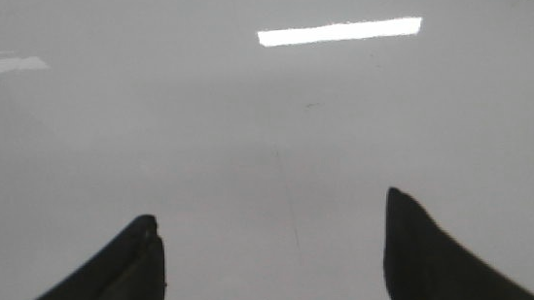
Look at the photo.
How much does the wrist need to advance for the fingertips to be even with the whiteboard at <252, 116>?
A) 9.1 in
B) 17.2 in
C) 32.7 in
A) 9.1 in
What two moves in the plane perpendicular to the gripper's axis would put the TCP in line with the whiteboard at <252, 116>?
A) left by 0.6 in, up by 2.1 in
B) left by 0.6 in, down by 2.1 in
B) left by 0.6 in, down by 2.1 in
